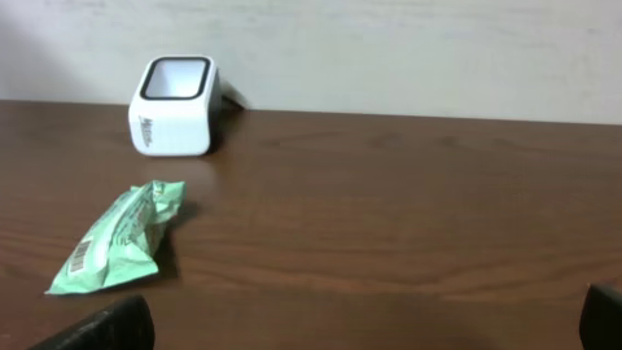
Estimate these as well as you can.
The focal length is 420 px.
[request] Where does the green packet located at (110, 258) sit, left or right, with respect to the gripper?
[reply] Left
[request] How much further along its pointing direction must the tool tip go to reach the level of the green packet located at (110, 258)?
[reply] About 0.174 m
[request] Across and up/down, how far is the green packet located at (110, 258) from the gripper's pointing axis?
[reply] 0.178 m left; 0.105 m down
